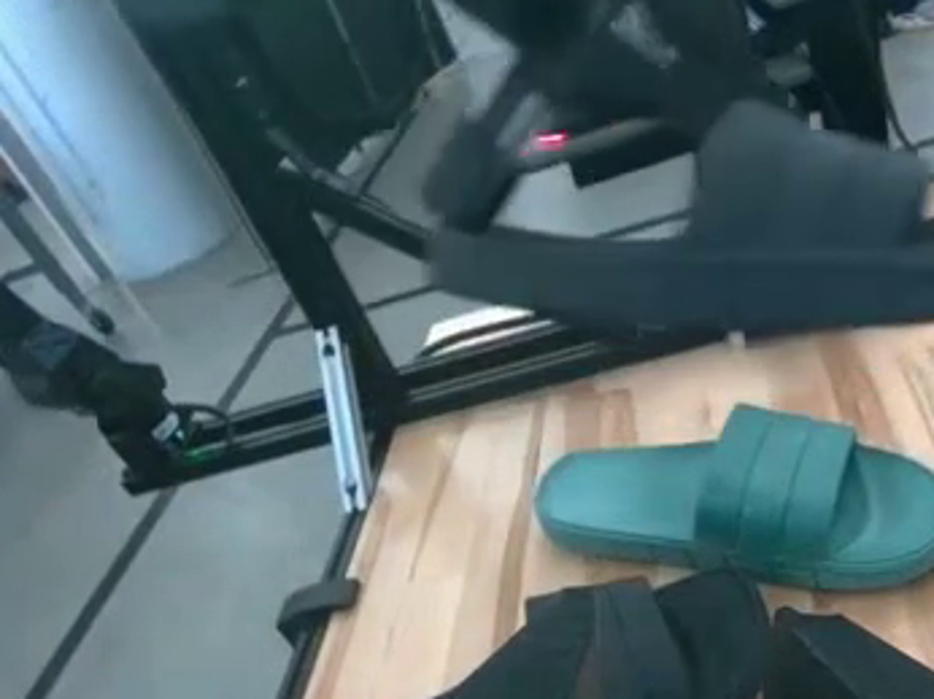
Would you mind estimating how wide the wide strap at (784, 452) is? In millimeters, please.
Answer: The wide strap at (784, 452) is approximately 71 mm in width.
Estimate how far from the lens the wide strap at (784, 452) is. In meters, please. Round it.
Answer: Along the camera's viewing axis, the wide strap at (784, 452) is 0.49 m out.
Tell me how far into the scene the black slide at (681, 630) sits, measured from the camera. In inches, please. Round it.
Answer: Measured from the camera, the black slide at (681, 630) is 18 in away.
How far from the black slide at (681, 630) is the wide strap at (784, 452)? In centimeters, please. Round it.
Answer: The segment joining the wide strap at (784, 452) and the black slide at (681, 630) has a length of 12 cm.
